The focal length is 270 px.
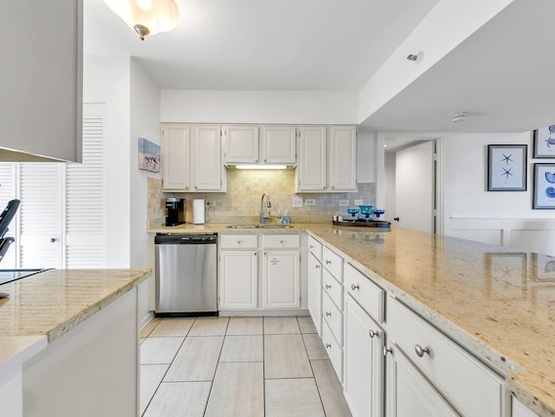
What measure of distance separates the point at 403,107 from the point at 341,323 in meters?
2.26

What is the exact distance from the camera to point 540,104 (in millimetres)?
2779

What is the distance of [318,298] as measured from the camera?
2.37 m

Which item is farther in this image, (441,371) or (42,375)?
(441,371)

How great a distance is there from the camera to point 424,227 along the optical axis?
415cm

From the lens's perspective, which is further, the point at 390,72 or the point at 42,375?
the point at 390,72

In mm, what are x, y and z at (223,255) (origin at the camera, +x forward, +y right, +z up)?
(2921, -582, -502)

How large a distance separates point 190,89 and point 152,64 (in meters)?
0.59

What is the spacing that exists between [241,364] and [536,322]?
6.24 ft

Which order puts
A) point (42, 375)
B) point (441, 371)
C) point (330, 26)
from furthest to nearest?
point (330, 26) → point (441, 371) → point (42, 375)

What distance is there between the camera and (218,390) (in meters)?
1.80

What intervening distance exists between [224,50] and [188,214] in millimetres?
1994

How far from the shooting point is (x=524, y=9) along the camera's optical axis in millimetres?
1404

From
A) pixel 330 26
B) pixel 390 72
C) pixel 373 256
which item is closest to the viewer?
pixel 373 256

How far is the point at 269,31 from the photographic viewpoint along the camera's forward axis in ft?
7.14

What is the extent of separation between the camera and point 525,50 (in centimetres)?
178

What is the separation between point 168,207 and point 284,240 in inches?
55.8

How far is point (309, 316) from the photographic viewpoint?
3.01m

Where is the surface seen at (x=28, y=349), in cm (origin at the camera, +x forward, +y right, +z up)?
(49, -46, -26)

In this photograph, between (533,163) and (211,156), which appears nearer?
(211,156)

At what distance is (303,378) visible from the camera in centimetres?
193

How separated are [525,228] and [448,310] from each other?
4392 mm

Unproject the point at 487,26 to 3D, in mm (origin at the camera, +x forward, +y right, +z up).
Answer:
(1544, 1135, 986)
